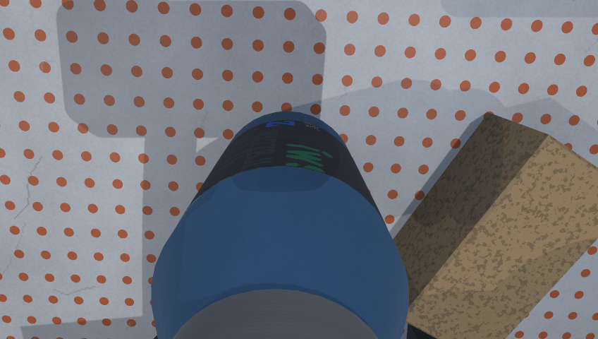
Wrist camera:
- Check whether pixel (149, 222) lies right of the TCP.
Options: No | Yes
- No
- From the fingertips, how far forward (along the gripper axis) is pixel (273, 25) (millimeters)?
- 6 millimeters
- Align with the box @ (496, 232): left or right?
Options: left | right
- right
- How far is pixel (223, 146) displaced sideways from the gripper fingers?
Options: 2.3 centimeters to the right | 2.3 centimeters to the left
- 2.3 centimeters to the left
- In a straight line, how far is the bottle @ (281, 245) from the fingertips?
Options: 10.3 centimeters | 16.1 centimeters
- 10.3 centimeters
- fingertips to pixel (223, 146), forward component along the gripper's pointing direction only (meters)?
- 0.006 meters
